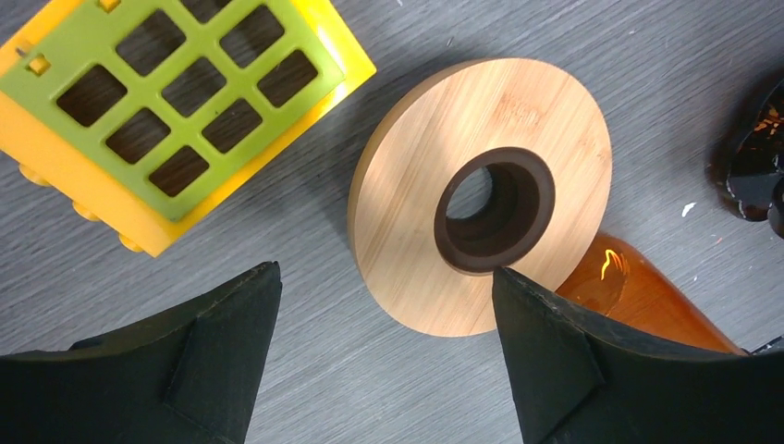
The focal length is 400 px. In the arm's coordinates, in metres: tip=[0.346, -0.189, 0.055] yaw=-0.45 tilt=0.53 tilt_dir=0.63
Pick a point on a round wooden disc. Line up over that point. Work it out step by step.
Round wooden disc: at (416, 177)
Going straight down, the gripper lands at: (382, 266)
Gap right in the image ≈ 0.014 m
Gap up in the image ≈ 0.033 m
Image right, in the arm's axes = (cos(yaw), sin(yaw)) = (cos(-0.45), sin(-0.45)) = (0.900, -0.435)
Image up, in the arm's axes = (-sin(yaw), cos(yaw)) = (0.435, 0.900)
Move = gap right · image right + gap up · image up = 0.014 · (0.900, -0.435) + 0.033 · (0.435, 0.900) = (0.027, 0.024) m
Target = tip + move = (0.346, -0.189) + (0.027, 0.024) = (0.373, -0.165) m
Distance to move = √(0.027² + 0.024²) = 0.036 m
Lined up already (within 0.02 m)? 0.036 ≥ 0.02, so no
